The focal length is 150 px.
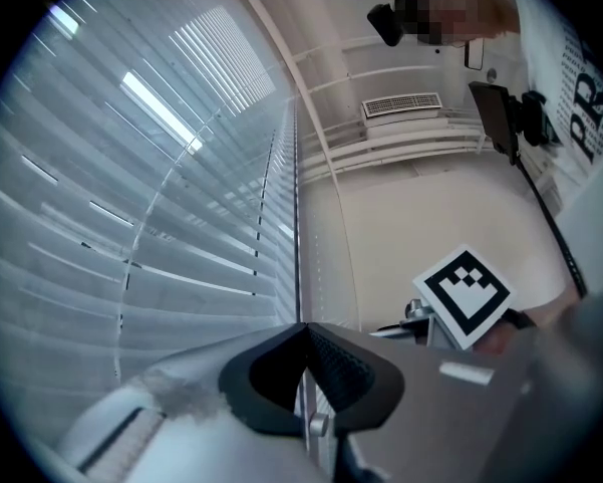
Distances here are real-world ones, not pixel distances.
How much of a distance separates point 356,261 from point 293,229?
4.924 feet

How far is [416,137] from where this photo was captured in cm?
128.4

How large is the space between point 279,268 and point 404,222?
1.812 m

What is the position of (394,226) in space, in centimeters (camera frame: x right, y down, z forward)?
(106.0, -17.4, 155.8)

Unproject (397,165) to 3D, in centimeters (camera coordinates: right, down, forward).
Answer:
(141.0, -112.6, 186.9)

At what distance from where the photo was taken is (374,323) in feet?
4.091

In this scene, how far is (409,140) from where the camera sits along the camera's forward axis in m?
1.333

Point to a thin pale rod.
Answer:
[304, 412]

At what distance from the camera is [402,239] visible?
146.4cm

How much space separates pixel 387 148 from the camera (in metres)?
1.512

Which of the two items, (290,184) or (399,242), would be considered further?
(399,242)

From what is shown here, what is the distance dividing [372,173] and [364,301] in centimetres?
175.0

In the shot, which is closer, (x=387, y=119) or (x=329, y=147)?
(x=387, y=119)

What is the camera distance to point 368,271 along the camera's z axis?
1.477 meters

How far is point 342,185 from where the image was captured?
2077 mm

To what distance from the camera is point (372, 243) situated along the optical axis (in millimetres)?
1581

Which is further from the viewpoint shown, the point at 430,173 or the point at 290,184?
the point at 430,173

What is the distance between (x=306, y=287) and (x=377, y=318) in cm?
145.2
